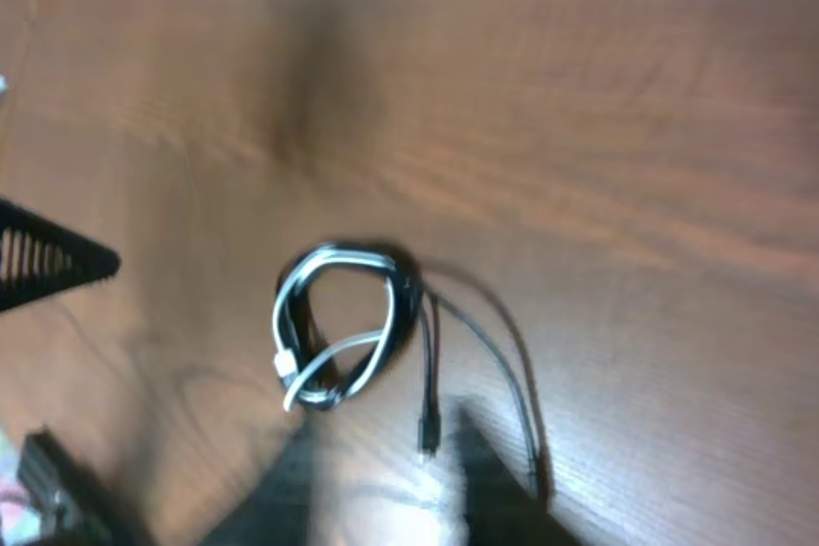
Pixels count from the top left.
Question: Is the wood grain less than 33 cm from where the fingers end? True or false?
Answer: true

